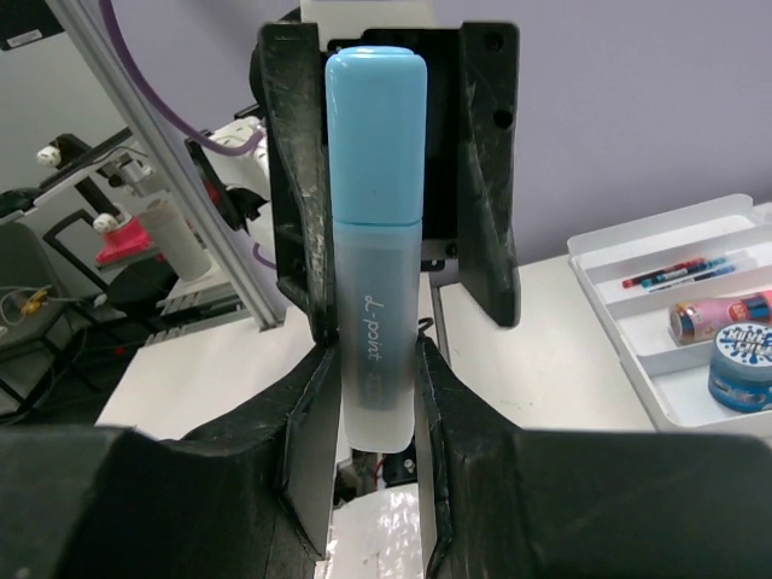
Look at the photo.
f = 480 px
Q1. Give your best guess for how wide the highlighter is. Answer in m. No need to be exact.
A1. 0.02

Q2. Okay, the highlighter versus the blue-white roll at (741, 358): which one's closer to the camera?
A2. highlighter

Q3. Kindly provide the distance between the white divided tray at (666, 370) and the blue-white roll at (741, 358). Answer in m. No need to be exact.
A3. 0.09

